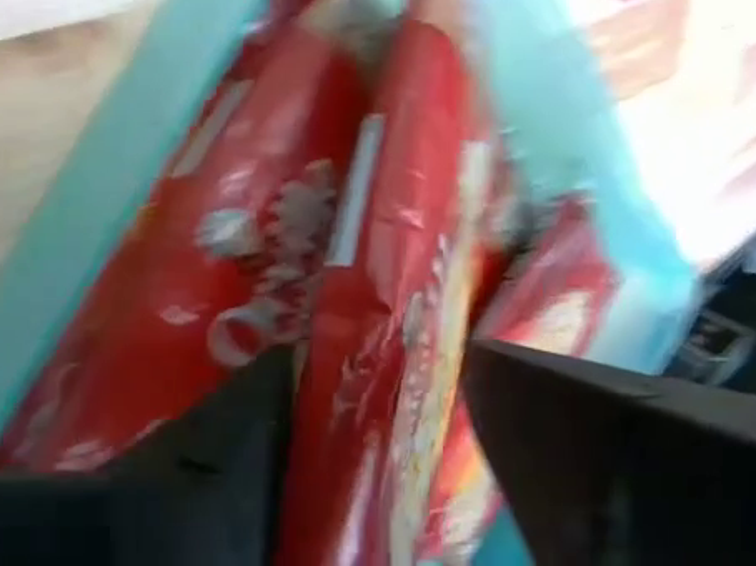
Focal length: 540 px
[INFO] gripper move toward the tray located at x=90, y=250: left by 6.9 cm, then up by 1.5 cm, then forward by 3.0 cm
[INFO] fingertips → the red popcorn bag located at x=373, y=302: 2.7 cm
